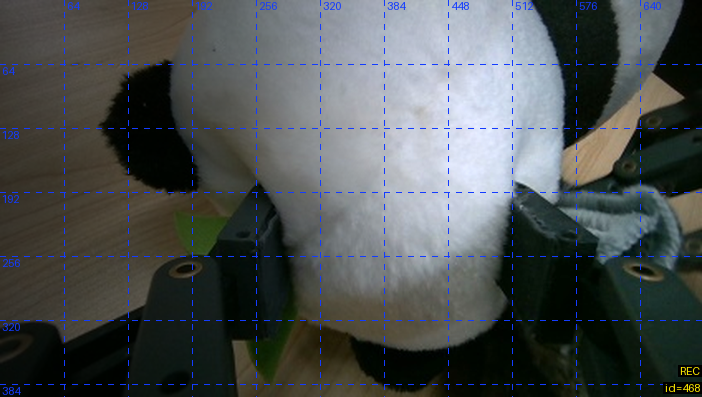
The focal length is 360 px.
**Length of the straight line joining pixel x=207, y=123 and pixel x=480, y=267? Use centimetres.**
7

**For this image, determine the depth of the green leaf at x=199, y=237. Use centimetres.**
11

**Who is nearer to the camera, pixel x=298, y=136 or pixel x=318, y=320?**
pixel x=298, y=136

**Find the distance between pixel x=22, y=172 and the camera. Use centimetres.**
13

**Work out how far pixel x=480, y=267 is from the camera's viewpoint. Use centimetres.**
9

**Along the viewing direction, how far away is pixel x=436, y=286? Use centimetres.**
8

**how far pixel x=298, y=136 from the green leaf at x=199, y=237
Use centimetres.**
6

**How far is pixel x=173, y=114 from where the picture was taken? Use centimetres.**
10

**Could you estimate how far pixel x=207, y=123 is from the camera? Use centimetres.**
9

